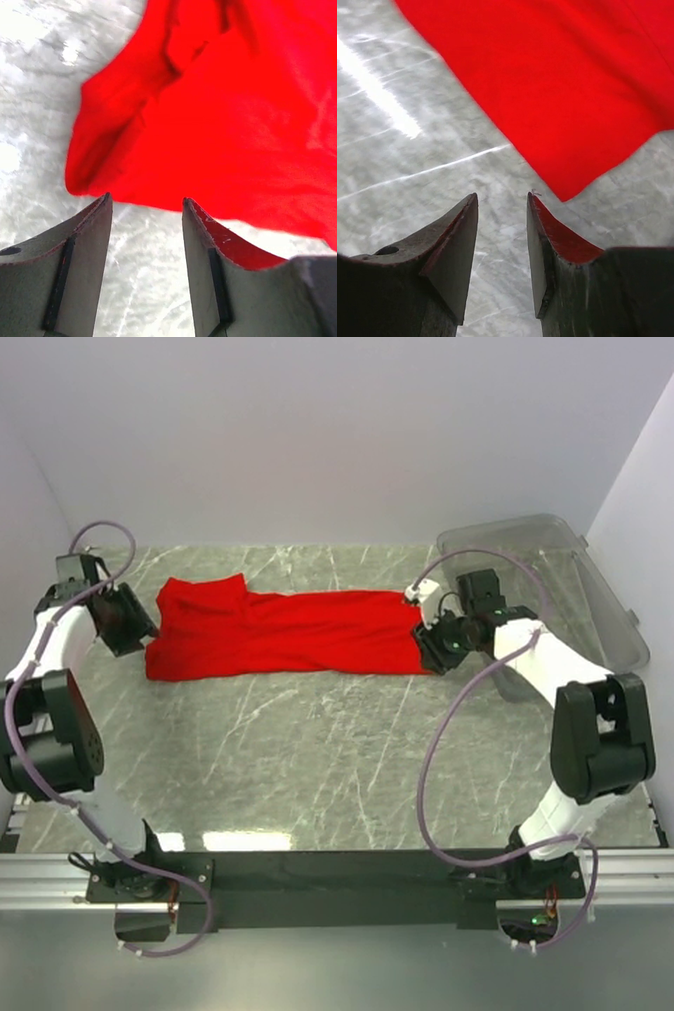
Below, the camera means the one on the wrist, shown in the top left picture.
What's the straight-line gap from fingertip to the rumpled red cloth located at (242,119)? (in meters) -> 0.136 m
